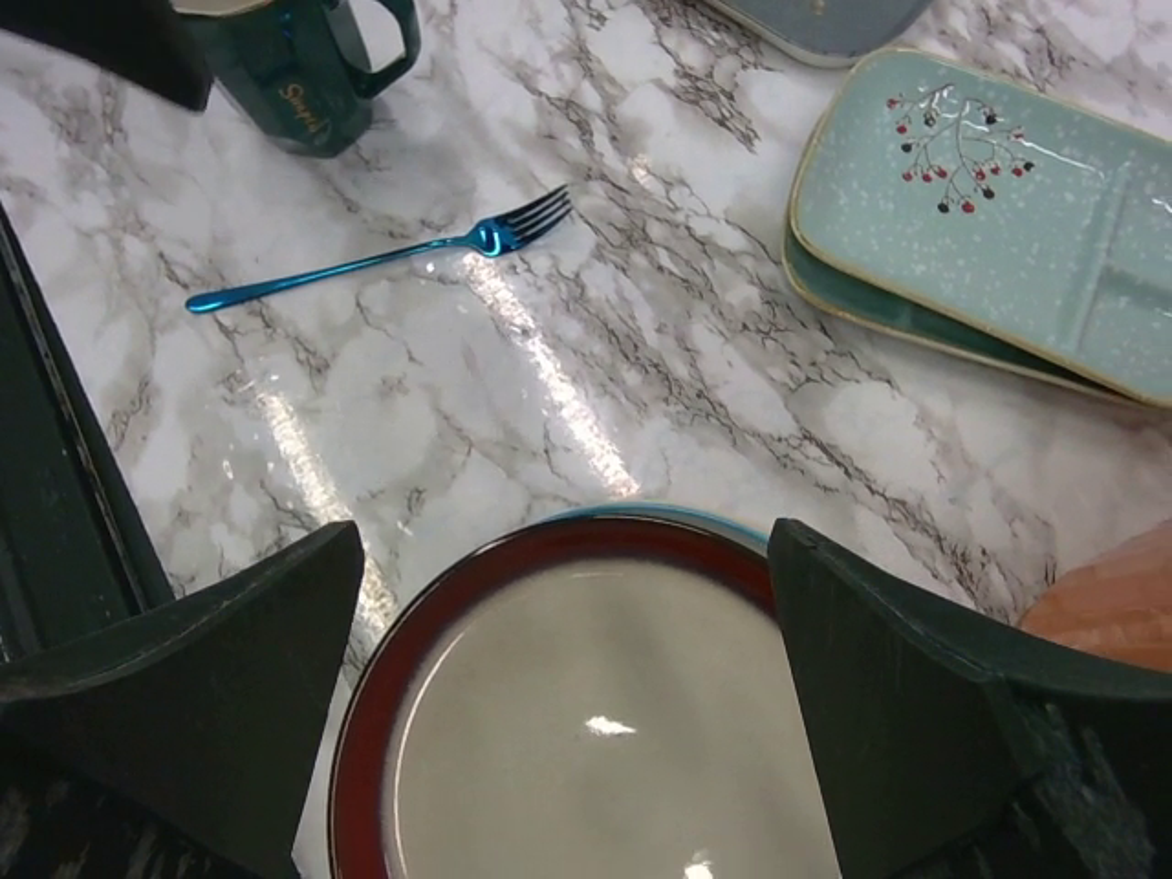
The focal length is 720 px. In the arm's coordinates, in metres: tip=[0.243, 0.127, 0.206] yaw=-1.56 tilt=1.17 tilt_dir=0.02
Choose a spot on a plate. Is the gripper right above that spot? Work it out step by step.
Plate: at (575, 713)
Spot straight below the gripper: (586, 596)
Offset right in the picture ≈ -0.004 m
Offset up in the picture ≈ -0.042 m
Picture right, in the arm's axes = (cos(yaw), sin(yaw)) = (cos(-1.56), sin(-1.56)) = (0.011, -1.000)
Picture up, in the arm's axes = (-sin(yaw), cos(yaw)) = (1.000, 0.011)
Move = offset right * picture right + offset up * picture up = -0.004 * (0.011, -1.000) + (-0.042) * (1.000, 0.011) = (-0.042, 0.004) m
New position = tip + move = (0.243, 0.127) + (-0.042, 0.004) = (0.201, 0.131) m
Distance to move = sqrt((-0.042)^2 + 0.004^2) = 0.042 m
Lined up (within 0.02 m)? 0.042 >= 0.02, so no
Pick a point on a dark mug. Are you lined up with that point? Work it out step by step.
Dark mug: at (290, 59)
Spot straight below the gripper: (586, 596)
Offset right in the picture ≈ -0.135 m
Offset up in the picture ≈ 0.246 m
Picture right, in the arm's axes = (cos(yaw), sin(yaw)) = (cos(-1.56), sin(-1.56)) = (0.011, -1.000)
Picture up, in the arm's axes = (-sin(yaw), cos(yaw)) = (1.000, 0.011)
Move = offset right * picture right + offset up * picture up = -0.135 * (0.011, -1.000) + 0.246 * (1.000, 0.011) = (0.245, 0.138) m
New position = tip + move = (0.243, 0.127) + (0.245, 0.138) = (0.488, 0.265) m
Distance to move = sqrt(0.245^2 + 0.138^2) = 0.281 m
Lined up (within 0.02 m)? 0.281 >= 0.02, so no
